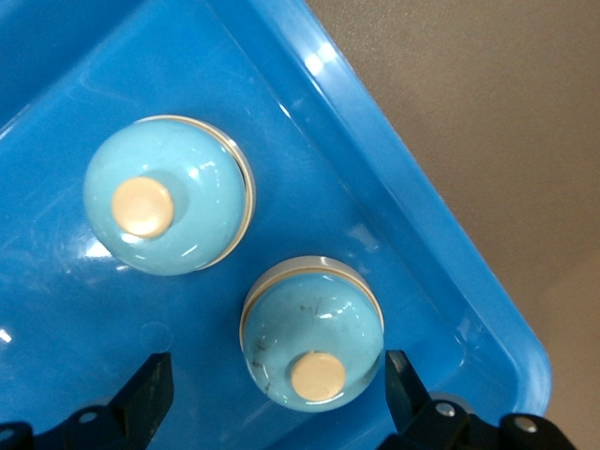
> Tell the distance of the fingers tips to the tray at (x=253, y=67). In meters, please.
0.126 m.
